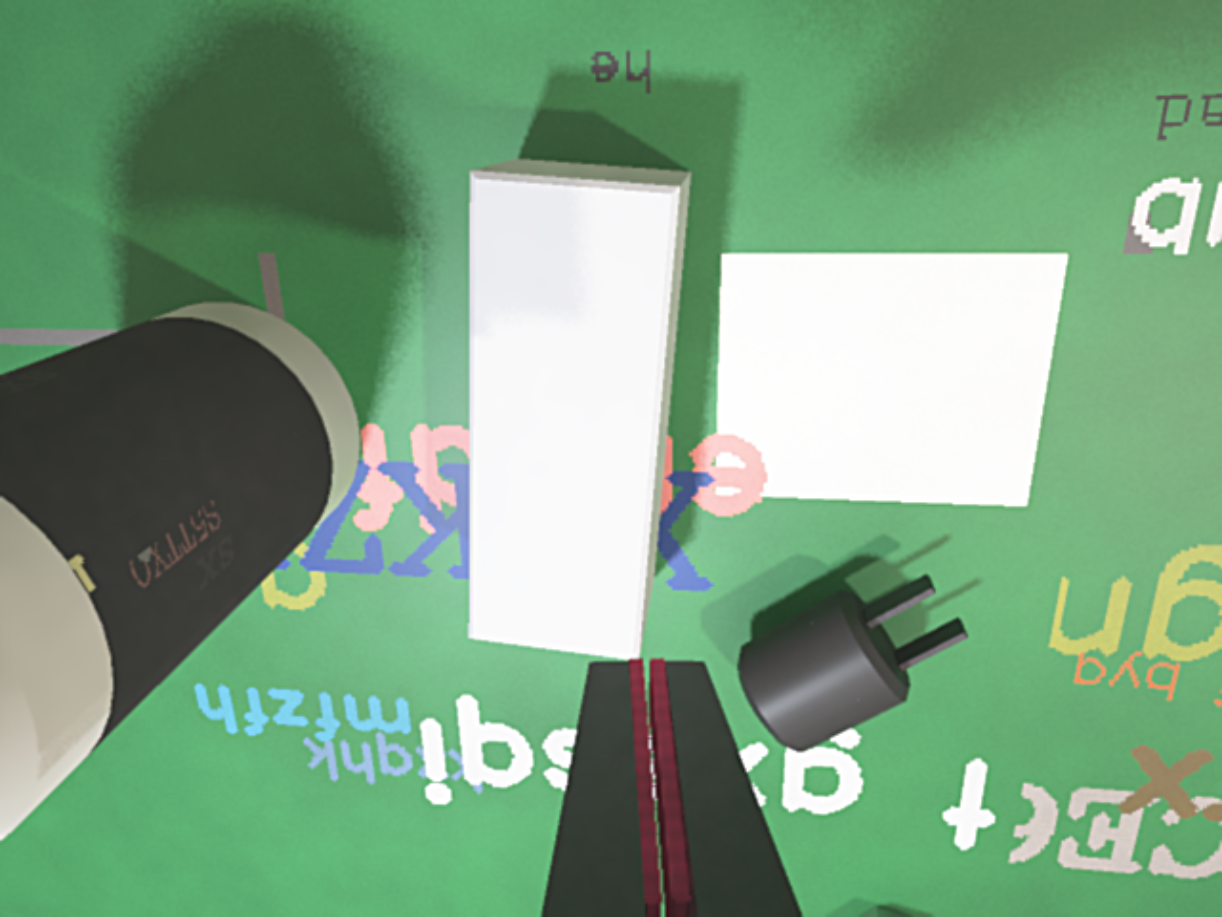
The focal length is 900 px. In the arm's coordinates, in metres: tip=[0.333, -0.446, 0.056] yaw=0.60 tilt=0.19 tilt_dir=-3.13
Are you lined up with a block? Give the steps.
Block: pixel (569, 398)
Where the gripper would land: (695, 389)
Offset right in the picture ≈ -0.021 m
Offset up in the picture ≈ 0.008 m
Picture right, in the arm's axes = (cos(yaw), sin(yaw)) = (cos(0.60), sin(0.60)) = (0.825, 0.565)
Picture up, in the arm's axes = (-sin(yaw), cos(yaw)) = (-0.565, 0.825)
Move = offset right · picture right + offset up · picture up = -0.021 · (0.825, 0.565) + 0.008 · (-0.565, 0.825) = (-0.022, -0.005) m
New position = tip + move = (0.333, -0.446) + (-0.022, -0.005) = (0.311, -0.451) m
Distance to move = √((-0.022)² + (-0.005)²) = 0.023 m
Lined up (within 0.02 m)? 0.023 ≥ 0.02, so no
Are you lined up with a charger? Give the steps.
Charger: pixel (837, 665)
Where the gripper would land: (695, 389)
Offset right in the picture ≈ 0.033 m
Offset up in the picture ≈ -0.051 m
Picture right, in the arm's axes = (cos(yaw), sin(yaw)) = (cos(0.60), sin(0.60)) = (0.825, 0.565)
Picture up, in the arm's axes = (-sin(yaw), cos(yaw)) = (-0.565, 0.825)
Move = offset right · picture right + offset up · picture up = 0.033 · (0.825, 0.565) + (-0.051) · (-0.565, 0.825) = (0.056, -0.023) m
New position = tip + move = (0.333, -0.446) + (0.056, -0.023) = (0.389, -0.469) m
Distance to move = √(0.056² + (-0.023)²) = 0.061 m
Lined up (within 0.02 m)? 0.061 ≥ 0.02, so no
